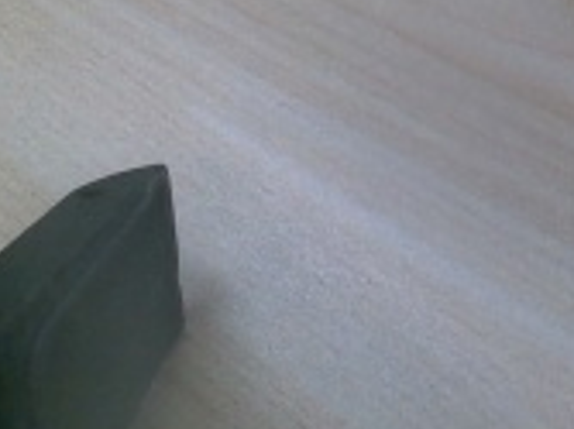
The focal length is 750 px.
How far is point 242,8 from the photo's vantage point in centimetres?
12.9

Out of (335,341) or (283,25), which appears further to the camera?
(283,25)

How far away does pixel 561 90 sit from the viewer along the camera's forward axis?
0.374ft

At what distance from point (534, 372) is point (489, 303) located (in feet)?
0.04

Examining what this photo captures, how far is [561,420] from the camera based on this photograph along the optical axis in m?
0.09

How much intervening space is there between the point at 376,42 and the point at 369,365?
0.176 ft

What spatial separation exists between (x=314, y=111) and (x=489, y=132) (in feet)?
0.09

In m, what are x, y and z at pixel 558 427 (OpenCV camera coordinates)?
(0.035, 0.028, 0.094)

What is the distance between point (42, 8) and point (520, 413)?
102 millimetres

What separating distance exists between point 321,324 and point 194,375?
18 millimetres

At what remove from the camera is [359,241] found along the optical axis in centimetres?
10.9

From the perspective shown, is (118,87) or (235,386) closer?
(235,386)

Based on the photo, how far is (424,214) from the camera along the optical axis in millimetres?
109

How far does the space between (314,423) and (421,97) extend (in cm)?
5.2

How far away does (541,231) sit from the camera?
0.345 feet

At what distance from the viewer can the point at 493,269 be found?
0.10 m

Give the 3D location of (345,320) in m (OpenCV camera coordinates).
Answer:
(0.008, 0.015, 0.104)

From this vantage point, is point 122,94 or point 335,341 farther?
point 122,94

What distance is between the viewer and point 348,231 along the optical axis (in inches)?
4.32

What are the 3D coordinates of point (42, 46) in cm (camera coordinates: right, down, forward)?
(-4.0, -2.8, 13.0)

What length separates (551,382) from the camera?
0.317ft
